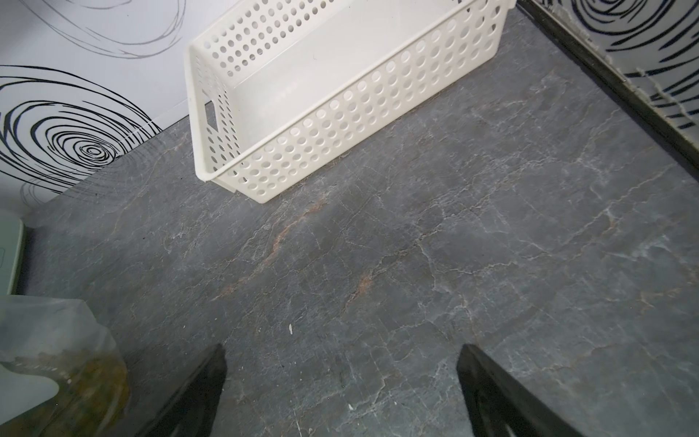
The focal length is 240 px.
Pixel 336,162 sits 291 mm from the camera.
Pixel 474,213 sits 219 mm from the camera.
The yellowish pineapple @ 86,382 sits 248 mm from the camera.
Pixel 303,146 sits 254 mm from the camera.
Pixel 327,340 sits 227 mm from the camera.
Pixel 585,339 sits 167 mm from the camera.
